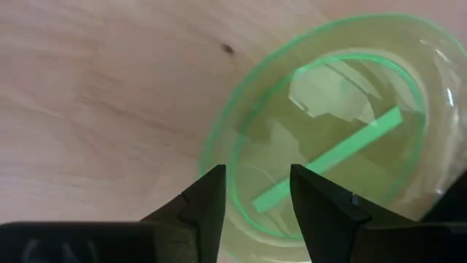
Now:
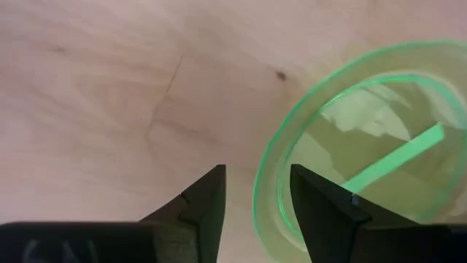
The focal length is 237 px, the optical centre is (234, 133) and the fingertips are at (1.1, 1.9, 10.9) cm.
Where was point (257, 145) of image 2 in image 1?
[203, 126]
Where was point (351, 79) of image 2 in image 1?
[306, 55]
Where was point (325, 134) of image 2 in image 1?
[282, 113]
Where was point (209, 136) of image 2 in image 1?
[144, 117]
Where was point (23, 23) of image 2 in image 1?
out of view
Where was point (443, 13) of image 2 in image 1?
out of view
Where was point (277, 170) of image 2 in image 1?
[227, 153]
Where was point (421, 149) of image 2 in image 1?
[380, 132]
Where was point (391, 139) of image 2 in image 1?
[352, 121]
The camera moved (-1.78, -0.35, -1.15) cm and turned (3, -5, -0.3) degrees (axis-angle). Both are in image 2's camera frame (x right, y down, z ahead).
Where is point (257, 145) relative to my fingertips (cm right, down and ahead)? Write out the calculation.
Match in image 1: (203, 126)
Lens distortion: small
With the camera's turn undone = (203, 126) rotated by (-3, 5, 0.3) degrees = (224, 138)
Disparity in x = 224 - 257 = -33 px
Pixels from centre = 224 - 234 = -10 px
Depth = (focal length * move right - pixels from centre * move ahead) / disparity = (237 * (-1.78) - (-10) * (-1.15)) / (-33) = (-421.86 - 11.5) / (-33) = -433.36 / (-33) = 13.1 cm
Right of the camera = (x - centre x) * depth / focal length = (257 - 234) * 13.1 / 237 = 1.3 cm
Down from the camera = (y - centre y) * depth / focal length = (145 - 133) * 13.1 / 237 = 0.7 cm
Offset = (right, down, depth) - fingertips = (1.3, 0.7, 13.1) - (1.1, 1.9, 10.9) = (0.2, -1.2, 2.2) cm
Would the fingertips close on that exact spot? no
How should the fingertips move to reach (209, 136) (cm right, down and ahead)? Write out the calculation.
Match in image 1: (144, 117)
Lens distortion: small
With the camera's turn undone = (144, 117) rotated by (-3, 5, 0.3) degrees = (167, 129)
Disparity in x = 167 - 209 = -42 px
Pixels from centre = 167 - 234 = -67 px
Depth = (focal length * move right - pixels from centre * move ahead) / disparity = (237 * (-1.78) - (-67) * (-1.15)) / (-42) = (-421.86 - 77.05) / (-42) = -498.91 / (-42) = 11.9 cm
Right of the camera = (x - centre x) * depth / focal length = (209 - 234) * 11.9 / 237 = -1.3 cm
Down from the camera = (y - centre y) * depth / focal length = (136 - 133) * 11.9 / 237 = 0.2 cm
Offset = (right, down, depth) - fingertips = (-1.3, 0.2, 11.9) - (1.1, 1.9, 10.9) = (-2.4, -1.7, 1.0) cm
Would the fingertips close on that exact spot? no
